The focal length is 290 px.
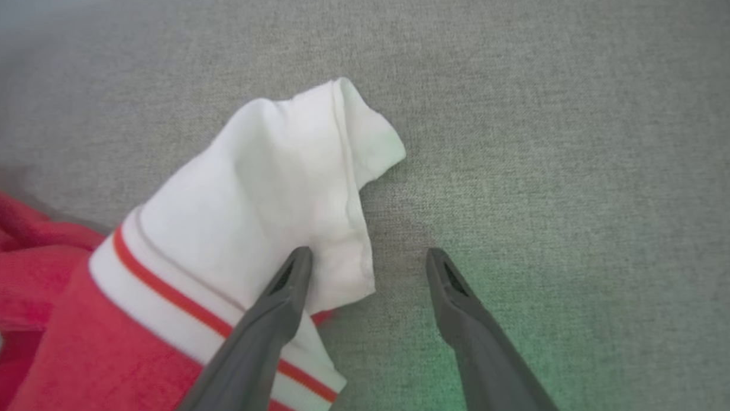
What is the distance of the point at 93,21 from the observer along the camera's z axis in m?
0.151

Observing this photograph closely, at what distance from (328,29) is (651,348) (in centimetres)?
17.8

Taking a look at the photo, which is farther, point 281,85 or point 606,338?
point 281,85

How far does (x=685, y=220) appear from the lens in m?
0.104

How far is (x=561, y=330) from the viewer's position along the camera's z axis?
0.099 meters

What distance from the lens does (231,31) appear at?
139 millimetres

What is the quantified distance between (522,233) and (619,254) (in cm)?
3.5

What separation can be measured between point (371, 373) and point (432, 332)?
0.025 meters

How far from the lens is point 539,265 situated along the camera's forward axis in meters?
0.104

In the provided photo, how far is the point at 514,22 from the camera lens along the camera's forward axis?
128mm

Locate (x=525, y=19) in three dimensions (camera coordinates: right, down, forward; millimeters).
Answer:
(72, -83, 129)

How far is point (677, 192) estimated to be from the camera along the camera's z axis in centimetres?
10.6

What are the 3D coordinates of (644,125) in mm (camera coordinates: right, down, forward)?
(111, -32, 113)

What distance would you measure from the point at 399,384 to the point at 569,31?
160mm

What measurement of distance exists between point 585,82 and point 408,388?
138mm

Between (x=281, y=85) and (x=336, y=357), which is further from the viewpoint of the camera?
(x=281, y=85)

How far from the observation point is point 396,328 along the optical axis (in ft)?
0.337

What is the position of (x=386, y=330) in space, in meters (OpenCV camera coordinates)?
(0.007, 0.044, 0.103)

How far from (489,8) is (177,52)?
149 millimetres

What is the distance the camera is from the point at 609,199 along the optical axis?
0.107 metres
